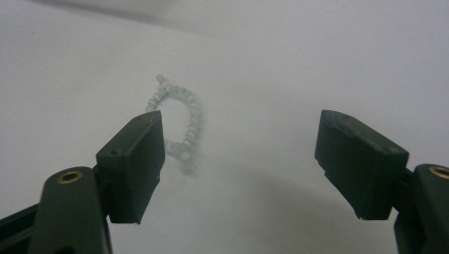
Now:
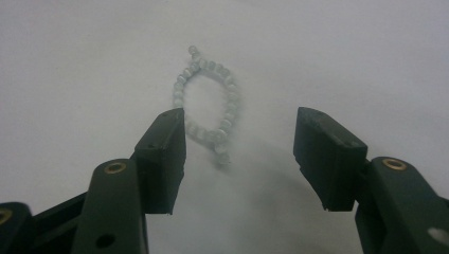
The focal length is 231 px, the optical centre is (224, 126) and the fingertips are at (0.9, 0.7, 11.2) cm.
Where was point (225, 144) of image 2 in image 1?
[188, 152]
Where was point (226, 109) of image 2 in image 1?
[189, 124]
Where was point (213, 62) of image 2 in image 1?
[177, 87]
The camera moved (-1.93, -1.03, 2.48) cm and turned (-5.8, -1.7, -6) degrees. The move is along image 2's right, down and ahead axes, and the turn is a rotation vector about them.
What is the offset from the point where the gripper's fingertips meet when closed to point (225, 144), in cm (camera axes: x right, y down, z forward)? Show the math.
In image 1: (188, 152)
Lens distortion: small
Corrected for the turn = (188, 152) rotated by (5.8, 1.7, 6) degrees = (194, 125)
Shift in x = 194 - 225 = -31 px
Pixels from centre = 194 - 224 = -30 px
Depth = (focal length * move right - pixels from centre * move ahead) / shift = (231 * (-1.93) - (-30) * 2.48) / (-31) = (-445.83 - (-74.4)) / (-31) = -371.43 / (-31) = 12.0 cm
Right of the camera = (x - centre x) * depth / focal length = (225 - 224) * 12.0 / 231 = 0.1 cm
Down from the camera = (y - centre y) * depth / focal length = (144 - 126) * 12.0 / 231 = 0.9 cm
Offset = (right, down, depth) - fingertips = (0.1, 0.9, 12.0) - (0.9, 0.7, 11.2) = (-0.8, 0.2, 0.8) cm
Between the fingers? maybe
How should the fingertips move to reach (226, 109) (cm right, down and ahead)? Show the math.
In image 1: (189, 124)
Lens distortion: small
Corrected for the turn = (189, 124) rotated by (5.8, 1.7, 6) degrees = (197, 97)
Shift in x = 197 - 226 = -29 px
Pixels from centre = 197 - 224 = -27 px
Depth = (focal length * move right - pixels from centre * move ahead) / shift = (231 * (-1.93) - (-27) * 2.48) / (-29) = (-445.83 - (-66.96)) / (-29) = -378.87 / (-29) = 13.1 cm
Right of the camera = (x - centre x) * depth / focal length = (226 - 224) * 13.1 / 231 = 0.1 cm
Down from the camera = (y - centre y) * depth / focal length = (109 - 126) * 13.1 / 231 = -1.0 cm
Offset = (right, down, depth) - fingertips = (0.1, -1.0, 13.1) - (0.9, 0.7, 11.2) = (-0.8, -1.7, 1.9) cm
Between the fingers? no
